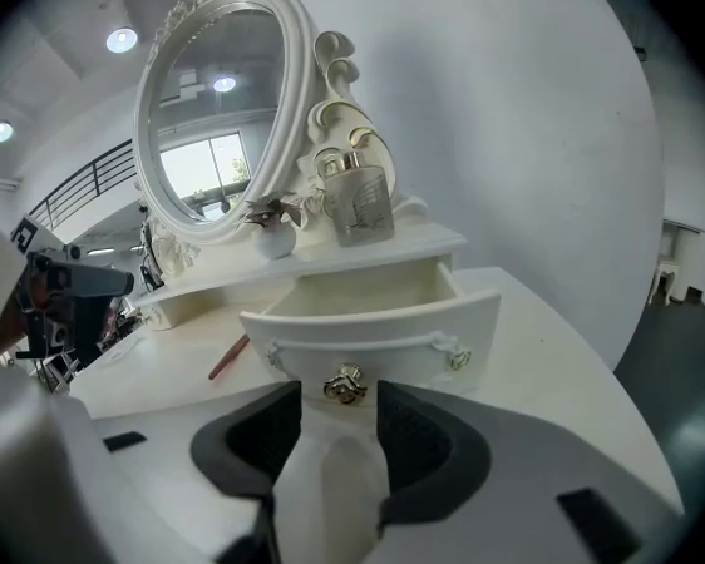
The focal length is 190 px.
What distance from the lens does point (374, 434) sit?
10.0 centimetres

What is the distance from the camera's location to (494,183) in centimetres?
32.6

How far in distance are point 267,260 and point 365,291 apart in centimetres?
15.5

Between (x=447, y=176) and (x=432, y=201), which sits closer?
(x=447, y=176)

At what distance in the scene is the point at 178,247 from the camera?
0.37m

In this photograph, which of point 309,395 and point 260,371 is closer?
point 309,395

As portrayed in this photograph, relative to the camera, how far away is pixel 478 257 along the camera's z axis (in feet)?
1.40

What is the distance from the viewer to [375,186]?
174mm

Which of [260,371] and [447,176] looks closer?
[260,371]

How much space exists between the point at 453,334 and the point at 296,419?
9.4 cm

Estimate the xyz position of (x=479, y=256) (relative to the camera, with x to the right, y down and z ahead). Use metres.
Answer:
(0.312, -0.065, 0.421)

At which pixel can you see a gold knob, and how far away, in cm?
(343, 384), 9.5 cm

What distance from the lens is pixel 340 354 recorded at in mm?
100

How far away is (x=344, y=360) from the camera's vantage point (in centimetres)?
10.0

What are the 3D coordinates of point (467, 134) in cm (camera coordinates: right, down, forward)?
(25.3, -32.2, 32.5)

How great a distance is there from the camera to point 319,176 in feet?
0.78

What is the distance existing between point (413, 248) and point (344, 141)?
0.661 feet

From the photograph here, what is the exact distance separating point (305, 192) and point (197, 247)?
30.2 cm
